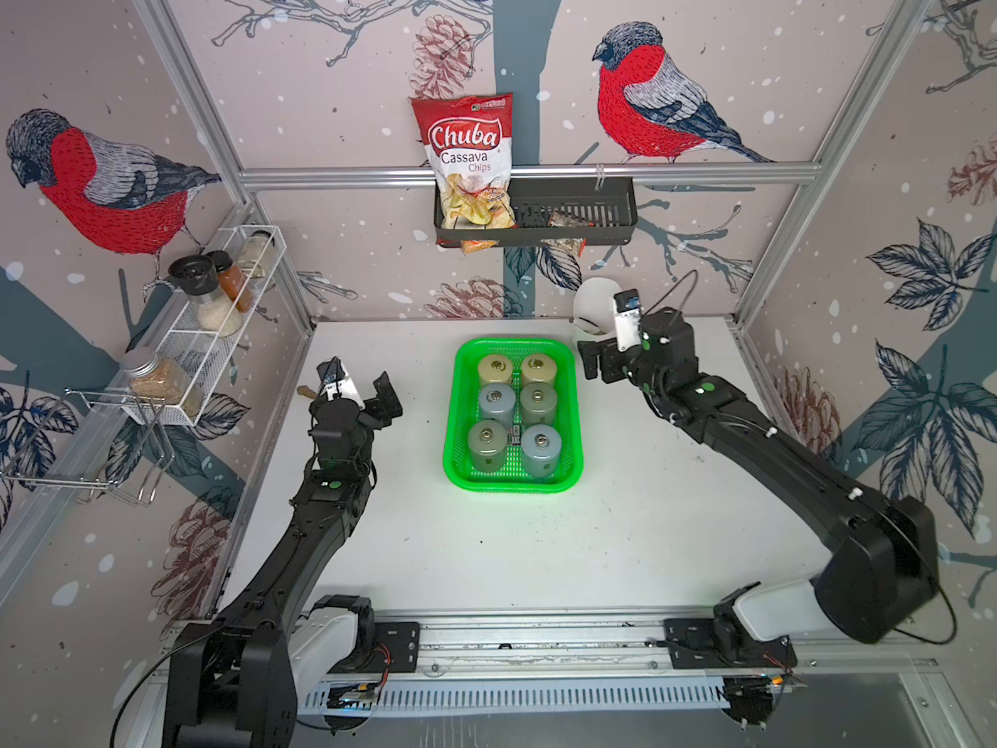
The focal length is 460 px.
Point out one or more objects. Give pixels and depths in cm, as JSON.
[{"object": "blue-grey tea canister", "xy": [496, 401], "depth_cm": 94.9}, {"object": "red cassava chips bag", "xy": [473, 172], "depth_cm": 85.3}, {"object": "orange spice bottle", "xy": [231, 278], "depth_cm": 76.5}, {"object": "black lid spice grinder", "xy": [213, 312], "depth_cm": 74.7}, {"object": "green plastic mesh basket", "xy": [462, 415], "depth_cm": 103.9}, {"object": "snack packet in black shelf", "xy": [558, 218], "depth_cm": 93.5}]
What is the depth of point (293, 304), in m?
1.20
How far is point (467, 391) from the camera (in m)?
1.06
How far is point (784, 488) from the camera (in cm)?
57.2
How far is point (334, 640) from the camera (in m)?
0.58
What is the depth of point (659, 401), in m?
0.62
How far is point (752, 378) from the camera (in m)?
1.12
